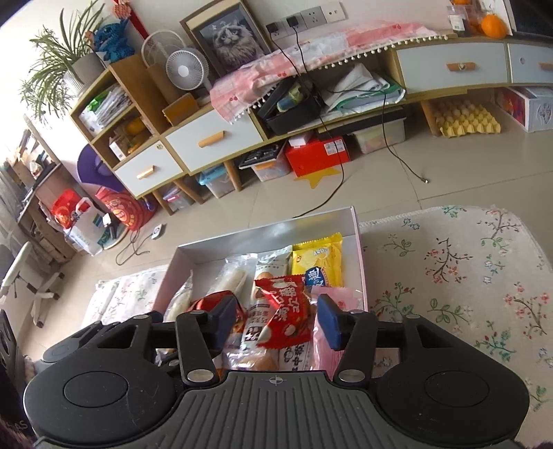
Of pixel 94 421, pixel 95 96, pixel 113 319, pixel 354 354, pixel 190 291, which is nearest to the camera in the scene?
pixel 94 421

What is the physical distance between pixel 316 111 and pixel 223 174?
499 millimetres

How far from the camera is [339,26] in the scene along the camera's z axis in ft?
2.43

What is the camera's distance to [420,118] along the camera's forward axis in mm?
899

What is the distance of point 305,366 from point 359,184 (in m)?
0.74

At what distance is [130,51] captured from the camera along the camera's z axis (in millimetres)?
788

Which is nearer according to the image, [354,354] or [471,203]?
[354,354]

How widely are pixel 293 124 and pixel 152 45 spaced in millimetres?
745

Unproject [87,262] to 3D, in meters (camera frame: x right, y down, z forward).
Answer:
(-1.461, 0.184, 1.591)

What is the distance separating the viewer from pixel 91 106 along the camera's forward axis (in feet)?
2.61

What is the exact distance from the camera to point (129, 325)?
0.254 feet

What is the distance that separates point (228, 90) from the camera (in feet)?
2.60

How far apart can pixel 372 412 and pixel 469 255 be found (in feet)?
0.80

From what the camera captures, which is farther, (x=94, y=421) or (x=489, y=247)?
(x=489, y=247)

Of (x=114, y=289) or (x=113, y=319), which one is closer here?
(x=113, y=319)

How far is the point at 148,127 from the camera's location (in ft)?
3.40

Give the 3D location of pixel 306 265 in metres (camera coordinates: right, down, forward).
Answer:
(0.030, 0.028, 0.268)

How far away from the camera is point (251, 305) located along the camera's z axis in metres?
0.25

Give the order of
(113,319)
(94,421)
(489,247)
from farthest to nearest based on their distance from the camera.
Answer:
(113,319), (489,247), (94,421)

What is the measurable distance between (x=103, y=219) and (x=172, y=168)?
86.5cm

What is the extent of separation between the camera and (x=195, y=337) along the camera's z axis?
7.4 cm

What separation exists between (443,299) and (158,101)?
1162 millimetres

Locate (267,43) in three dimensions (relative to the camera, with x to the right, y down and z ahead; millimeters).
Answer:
(-38, -786, 820)
